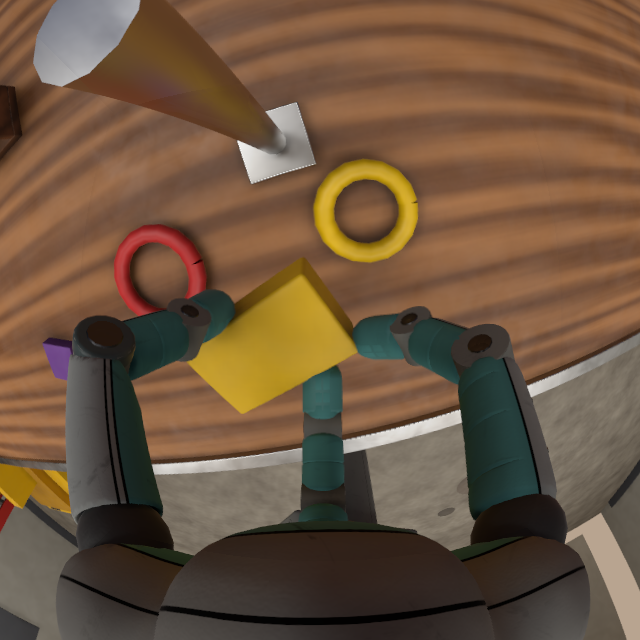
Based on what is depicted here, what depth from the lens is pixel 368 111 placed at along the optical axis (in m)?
0.220

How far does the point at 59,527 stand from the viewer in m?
2.808

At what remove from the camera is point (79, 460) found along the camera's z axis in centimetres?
4.9

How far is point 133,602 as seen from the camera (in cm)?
2.7

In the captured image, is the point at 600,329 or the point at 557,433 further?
the point at 557,433

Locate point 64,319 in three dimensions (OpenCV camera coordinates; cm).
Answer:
(-33.3, -0.1, 30.3)

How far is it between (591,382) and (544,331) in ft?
6.761

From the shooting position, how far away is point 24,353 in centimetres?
32.8

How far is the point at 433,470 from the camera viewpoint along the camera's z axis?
1.797m

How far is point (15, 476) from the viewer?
4.712ft

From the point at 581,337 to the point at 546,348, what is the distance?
0.074 metres

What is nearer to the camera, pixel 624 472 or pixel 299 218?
pixel 299 218

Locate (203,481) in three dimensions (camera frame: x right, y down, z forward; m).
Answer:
(-0.805, 1.116, 1.817)

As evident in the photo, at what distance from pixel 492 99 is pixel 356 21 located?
14.6 cm

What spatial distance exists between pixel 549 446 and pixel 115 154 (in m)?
2.829

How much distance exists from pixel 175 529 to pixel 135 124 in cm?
327.8

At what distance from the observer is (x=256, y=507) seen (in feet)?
6.462

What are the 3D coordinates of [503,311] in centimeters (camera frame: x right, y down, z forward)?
(21.2, -1.0, 31.1)

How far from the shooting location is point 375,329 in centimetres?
14.0

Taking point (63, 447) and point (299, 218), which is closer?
point (299, 218)

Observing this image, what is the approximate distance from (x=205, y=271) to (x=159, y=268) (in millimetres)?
54

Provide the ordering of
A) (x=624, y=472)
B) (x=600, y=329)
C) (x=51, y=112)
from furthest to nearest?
(x=624, y=472) > (x=600, y=329) > (x=51, y=112)

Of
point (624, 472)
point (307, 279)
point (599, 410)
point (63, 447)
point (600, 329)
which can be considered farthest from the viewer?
point (624, 472)
